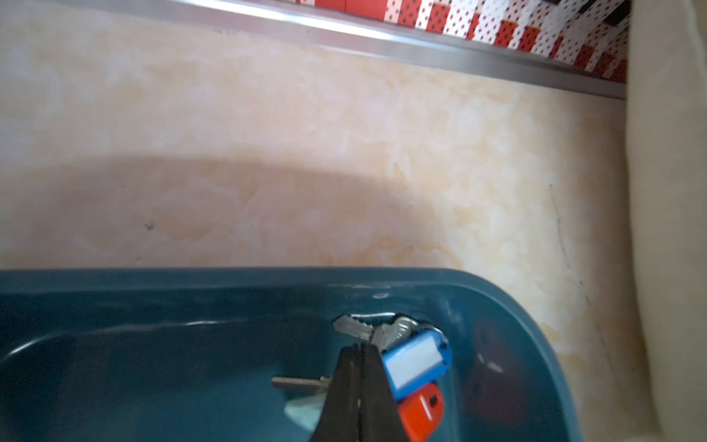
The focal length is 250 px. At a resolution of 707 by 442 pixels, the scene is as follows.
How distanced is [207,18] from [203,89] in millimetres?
60

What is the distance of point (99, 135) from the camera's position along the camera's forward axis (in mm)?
138

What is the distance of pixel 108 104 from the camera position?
0.471 ft

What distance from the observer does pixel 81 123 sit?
0.138 m

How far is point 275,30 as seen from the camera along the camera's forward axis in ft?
0.624

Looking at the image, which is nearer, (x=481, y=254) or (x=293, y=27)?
(x=481, y=254)

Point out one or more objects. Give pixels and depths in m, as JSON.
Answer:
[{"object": "plastic tag", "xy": [421, 411], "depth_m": 0.131}]

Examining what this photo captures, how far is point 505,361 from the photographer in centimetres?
11.2

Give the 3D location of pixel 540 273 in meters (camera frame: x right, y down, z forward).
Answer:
(0.136, 0.038, 0.184)

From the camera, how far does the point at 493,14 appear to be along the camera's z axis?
0.254 meters

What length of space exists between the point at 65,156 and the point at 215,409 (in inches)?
5.73

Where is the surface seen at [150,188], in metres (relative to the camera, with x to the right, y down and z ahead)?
(-0.115, -0.015, 0.138)

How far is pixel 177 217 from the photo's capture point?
0.449ft

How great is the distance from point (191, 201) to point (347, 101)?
121 mm

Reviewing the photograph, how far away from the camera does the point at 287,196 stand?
0.507 ft

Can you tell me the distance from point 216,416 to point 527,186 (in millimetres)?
249

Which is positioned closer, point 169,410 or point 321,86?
point 169,410

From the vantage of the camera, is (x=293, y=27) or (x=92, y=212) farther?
(x=293, y=27)
